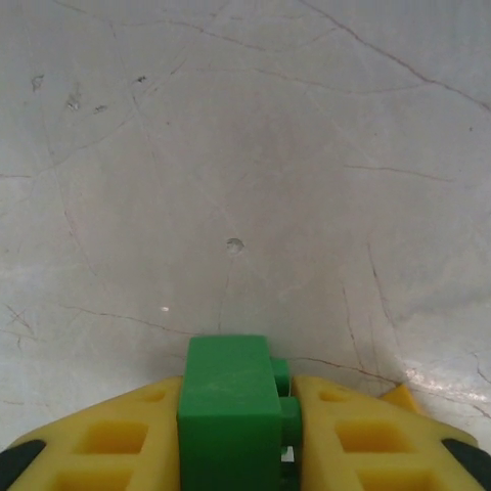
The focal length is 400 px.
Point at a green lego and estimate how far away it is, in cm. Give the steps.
Location: (225, 393)
Edges: (178, 412), (300, 412)
Apparent size = 300 − 178 = 122 px
Actual size ≈ 2.3 cm
Distance = focal length × actual size / apparent size = 400 × 2.3 / 122 = 7.5 cm
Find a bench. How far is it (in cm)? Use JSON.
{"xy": [225, 153], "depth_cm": 9.2}
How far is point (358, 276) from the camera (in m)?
0.095
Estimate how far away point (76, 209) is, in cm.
10.0
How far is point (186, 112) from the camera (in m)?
0.091
